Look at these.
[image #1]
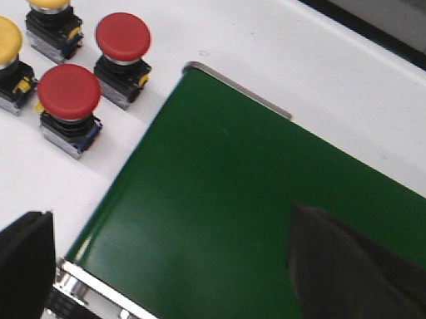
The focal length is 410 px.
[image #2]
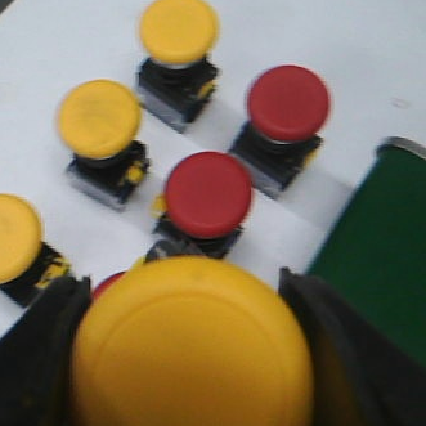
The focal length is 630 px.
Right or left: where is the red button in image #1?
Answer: Left.
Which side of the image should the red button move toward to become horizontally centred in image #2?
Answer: Left.
